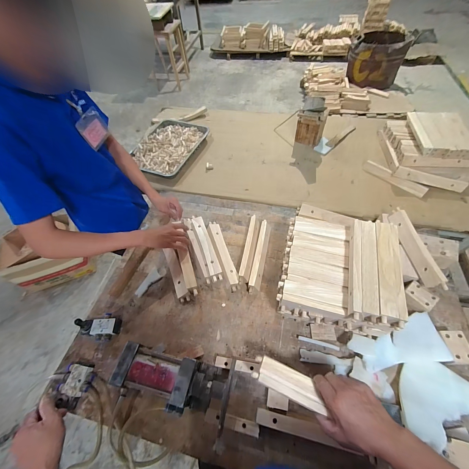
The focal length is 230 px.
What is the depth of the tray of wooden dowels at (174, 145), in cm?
111.4
